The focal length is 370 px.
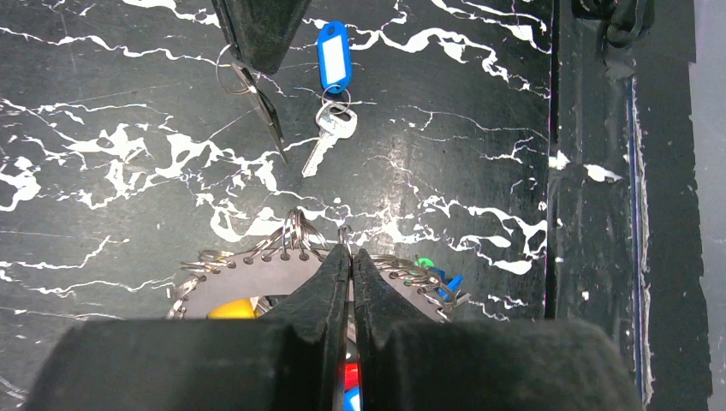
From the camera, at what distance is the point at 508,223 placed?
247mm

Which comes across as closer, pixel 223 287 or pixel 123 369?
pixel 123 369

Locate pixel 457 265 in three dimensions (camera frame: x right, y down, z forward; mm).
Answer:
(64, 36, 235)

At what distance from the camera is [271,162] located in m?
0.23

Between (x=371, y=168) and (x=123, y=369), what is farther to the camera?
(x=371, y=168)

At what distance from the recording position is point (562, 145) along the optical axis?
0.893ft

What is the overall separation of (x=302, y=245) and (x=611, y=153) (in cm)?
25.4

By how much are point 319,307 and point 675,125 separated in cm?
34.3

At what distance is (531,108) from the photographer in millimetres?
268

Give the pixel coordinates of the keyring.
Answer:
(249,258)

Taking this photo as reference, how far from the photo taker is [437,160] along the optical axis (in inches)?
9.70

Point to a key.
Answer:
(262, 108)

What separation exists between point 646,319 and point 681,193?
4.08 inches

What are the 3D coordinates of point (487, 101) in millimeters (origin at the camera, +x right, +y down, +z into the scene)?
(93, -77, 262)

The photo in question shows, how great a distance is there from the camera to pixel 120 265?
7.85 inches

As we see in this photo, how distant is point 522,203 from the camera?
252 mm

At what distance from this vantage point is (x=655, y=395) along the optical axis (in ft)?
0.79

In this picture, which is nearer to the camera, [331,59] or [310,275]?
[310,275]

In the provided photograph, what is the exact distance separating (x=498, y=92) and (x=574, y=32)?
9.6 centimetres
